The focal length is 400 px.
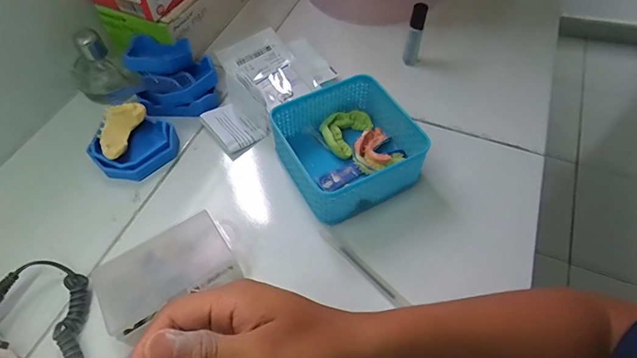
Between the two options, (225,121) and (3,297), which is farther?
(225,121)

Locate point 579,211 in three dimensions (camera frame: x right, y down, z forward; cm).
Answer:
(94.7, 11.8, 145.9)

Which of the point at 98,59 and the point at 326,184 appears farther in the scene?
the point at 98,59

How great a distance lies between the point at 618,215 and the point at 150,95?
156.5 centimetres

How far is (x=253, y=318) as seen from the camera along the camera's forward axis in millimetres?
226

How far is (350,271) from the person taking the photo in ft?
1.283

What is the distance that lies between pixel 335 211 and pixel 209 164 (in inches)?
15.03

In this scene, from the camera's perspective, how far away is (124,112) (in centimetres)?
45.5

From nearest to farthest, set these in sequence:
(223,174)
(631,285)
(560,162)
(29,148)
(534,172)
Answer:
(534,172) → (29,148) → (223,174) → (631,285) → (560,162)

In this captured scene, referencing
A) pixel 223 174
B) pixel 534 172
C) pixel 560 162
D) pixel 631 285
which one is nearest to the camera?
pixel 534 172

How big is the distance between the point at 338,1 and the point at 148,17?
0.967ft

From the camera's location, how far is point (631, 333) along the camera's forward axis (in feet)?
0.945

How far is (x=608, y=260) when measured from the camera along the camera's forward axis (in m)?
1.462

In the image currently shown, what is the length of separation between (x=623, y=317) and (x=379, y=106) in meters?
0.291

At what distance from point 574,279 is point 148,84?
4.213 feet

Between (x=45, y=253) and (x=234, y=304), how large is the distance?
11.54 inches

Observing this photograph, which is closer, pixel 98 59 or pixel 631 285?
pixel 98 59

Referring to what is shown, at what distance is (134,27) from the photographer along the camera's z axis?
52.0 centimetres

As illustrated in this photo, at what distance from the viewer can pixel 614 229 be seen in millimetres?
1422

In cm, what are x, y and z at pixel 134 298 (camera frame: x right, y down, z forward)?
(-16.7, 10.9, 36.7)

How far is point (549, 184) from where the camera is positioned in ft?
4.764

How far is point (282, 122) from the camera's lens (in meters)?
0.452

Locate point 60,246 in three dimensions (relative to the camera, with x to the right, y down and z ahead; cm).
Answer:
(-26.6, 7.0, 41.5)
